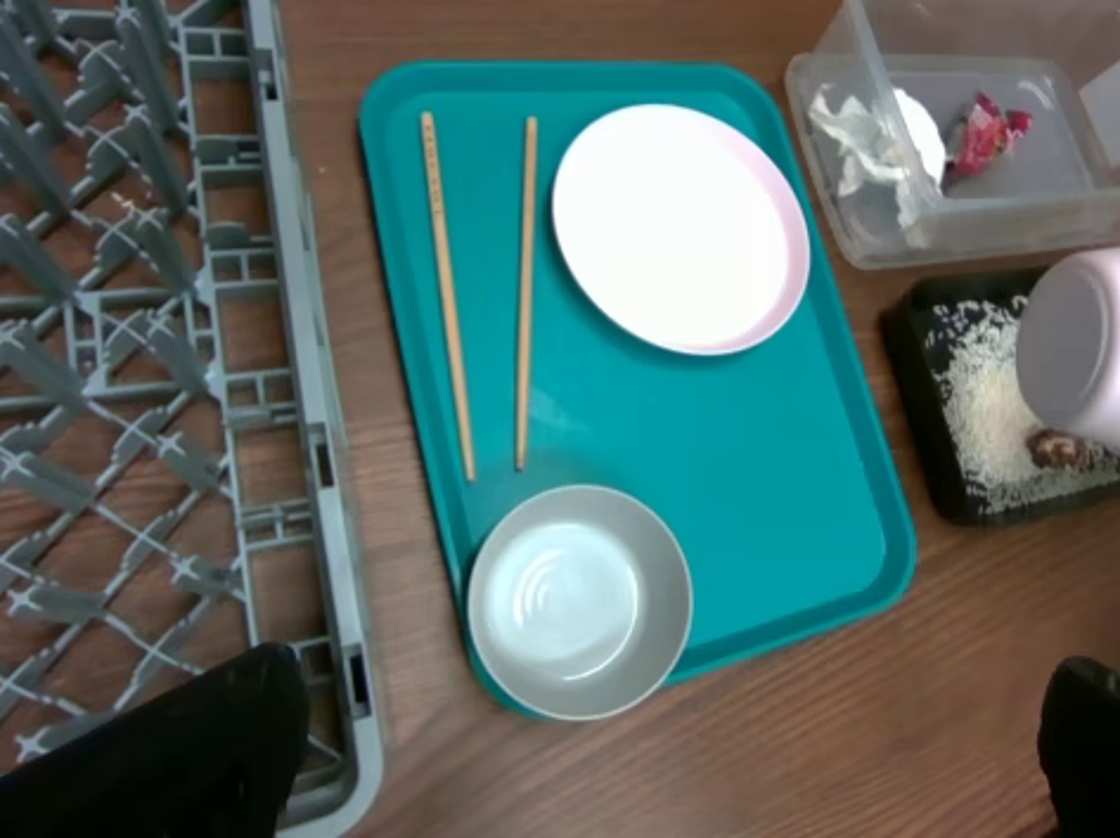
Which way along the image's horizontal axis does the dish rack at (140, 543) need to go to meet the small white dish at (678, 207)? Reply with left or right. right
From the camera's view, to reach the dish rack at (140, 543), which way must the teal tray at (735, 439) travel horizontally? left
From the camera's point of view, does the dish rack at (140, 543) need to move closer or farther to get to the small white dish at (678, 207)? farther
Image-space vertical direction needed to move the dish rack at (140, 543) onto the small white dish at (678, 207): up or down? up
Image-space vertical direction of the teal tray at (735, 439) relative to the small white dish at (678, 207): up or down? down
